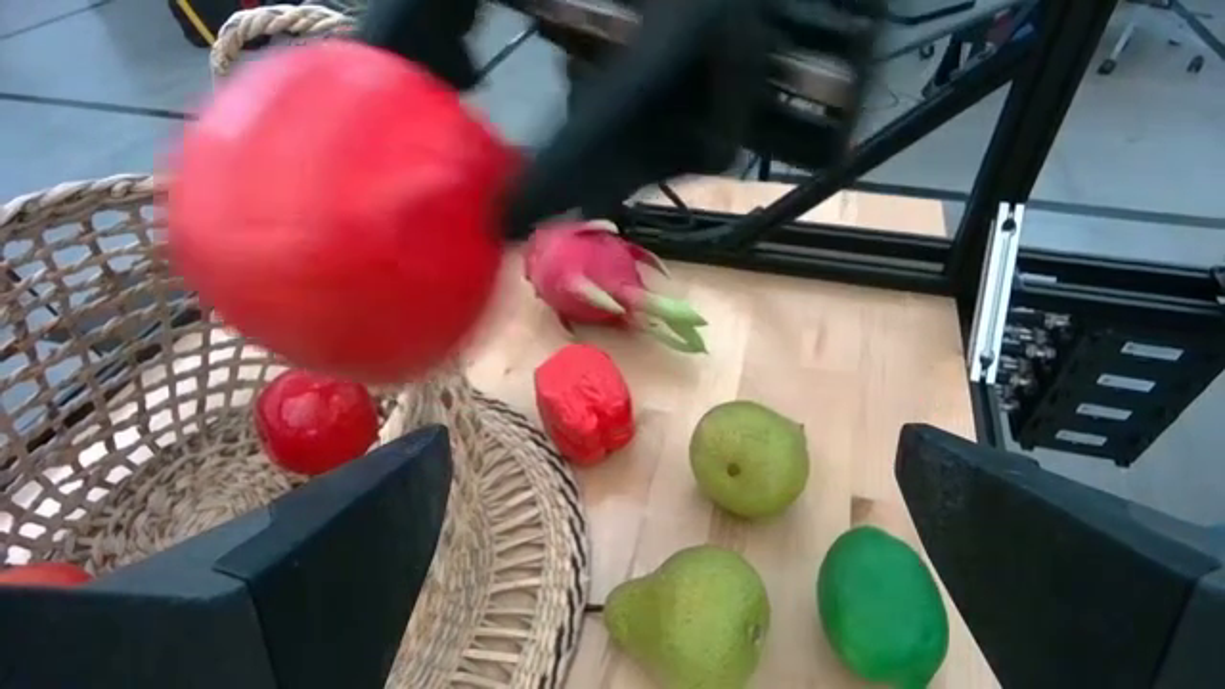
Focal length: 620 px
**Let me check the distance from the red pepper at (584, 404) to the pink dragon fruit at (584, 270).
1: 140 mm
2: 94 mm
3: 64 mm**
1: 140 mm

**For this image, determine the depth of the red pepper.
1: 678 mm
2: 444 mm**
2: 444 mm

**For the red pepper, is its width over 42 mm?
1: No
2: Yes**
2: Yes

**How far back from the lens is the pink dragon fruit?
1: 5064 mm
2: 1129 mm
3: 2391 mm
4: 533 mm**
4: 533 mm

